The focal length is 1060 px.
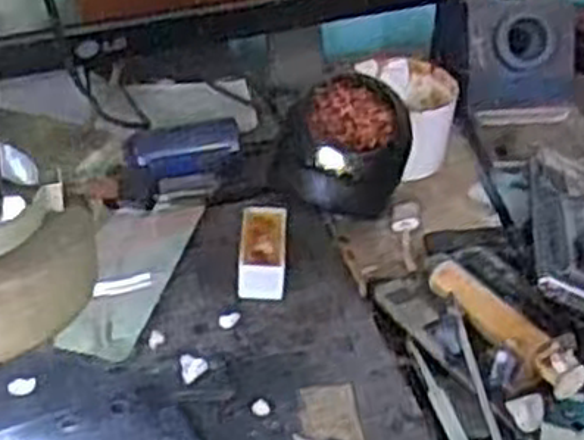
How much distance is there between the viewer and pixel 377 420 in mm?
425

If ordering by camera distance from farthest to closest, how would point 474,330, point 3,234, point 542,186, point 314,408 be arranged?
point 542,186 > point 474,330 > point 314,408 > point 3,234

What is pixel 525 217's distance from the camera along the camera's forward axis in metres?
0.534

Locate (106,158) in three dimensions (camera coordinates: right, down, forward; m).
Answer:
(-0.059, -0.020, 0.338)

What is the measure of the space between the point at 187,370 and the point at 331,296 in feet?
0.284

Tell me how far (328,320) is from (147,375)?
0.088m

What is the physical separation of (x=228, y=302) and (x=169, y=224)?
7.0 cm

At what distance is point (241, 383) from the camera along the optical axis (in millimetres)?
437

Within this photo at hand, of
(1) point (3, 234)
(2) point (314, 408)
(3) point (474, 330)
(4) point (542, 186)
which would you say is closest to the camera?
(1) point (3, 234)

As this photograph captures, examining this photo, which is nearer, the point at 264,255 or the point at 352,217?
the point at 264,255

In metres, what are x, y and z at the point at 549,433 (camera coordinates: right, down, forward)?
(0.106, 0.088, 0.436)

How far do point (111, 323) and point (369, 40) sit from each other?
431 mm

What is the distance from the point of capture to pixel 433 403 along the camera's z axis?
0.454 m

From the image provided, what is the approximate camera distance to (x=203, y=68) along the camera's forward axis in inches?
25.33

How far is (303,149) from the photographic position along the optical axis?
55.6 cm

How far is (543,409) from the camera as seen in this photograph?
1.446 ft

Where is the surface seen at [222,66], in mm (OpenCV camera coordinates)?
(-43, -95, 659)

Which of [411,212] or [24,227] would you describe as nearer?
[24,227]

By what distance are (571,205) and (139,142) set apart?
0.226m

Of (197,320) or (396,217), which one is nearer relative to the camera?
(197,320)

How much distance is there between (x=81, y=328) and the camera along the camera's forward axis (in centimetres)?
45.3

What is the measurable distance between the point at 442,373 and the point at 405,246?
0.107 m

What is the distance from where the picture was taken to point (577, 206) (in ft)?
1.794
